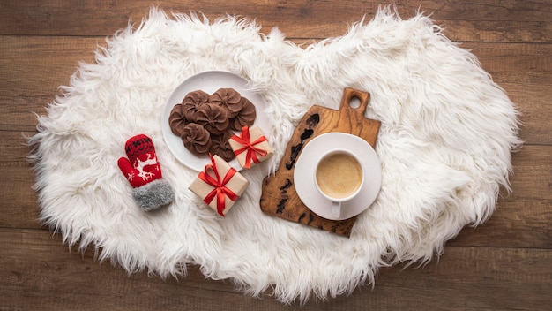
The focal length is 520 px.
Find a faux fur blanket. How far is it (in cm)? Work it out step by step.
Pixel: (291, 79)
Edges: (33, 160), (517, 139)
Apparent size = √((517 − 33)² + (160 − 139)²) = 484 px
Physical size ≈ 85.3 cm
Distance = focal length × physical size / apparent size = 520 × 85.3 / 484 = 91.6 cm
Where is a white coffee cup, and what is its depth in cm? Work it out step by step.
Pixel: (339, 178)
Edges: (336, 217), (340, 148)
Apparent size = √((340 − 336)² + (217 − 148)²) = 69 px
Physical size ≈ 11.5 cm
Distance = focal length × physical size / apparent size = 520 × 11.5 / 69 = 86.7 cm
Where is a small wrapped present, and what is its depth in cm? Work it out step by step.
Pixel: (219, 185)
Edges: (209, 155), (231, 207)
Apparent size = √((231 − 209)² + (207 − 155)²) = 56 px
Physical size ≈ 9.6 cm
Distance = focal length × physical size / apparent size = 520 × 9.6 / 56 = 89.1 cm
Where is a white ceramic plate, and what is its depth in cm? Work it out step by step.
Pixel: (209, 87)
Edges: (167, 145), (246, 80)
Apparent size = √((246 − 167)² + (145 − 80)²) = 102 px
Physical size ≈ 18.1 cm
Distance = focal length × physical size / apparent size = 520 × 18.1 / 102 = 92.3 cm
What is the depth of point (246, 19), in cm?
96.0
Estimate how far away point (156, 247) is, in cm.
92.6
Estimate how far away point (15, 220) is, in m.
0.969
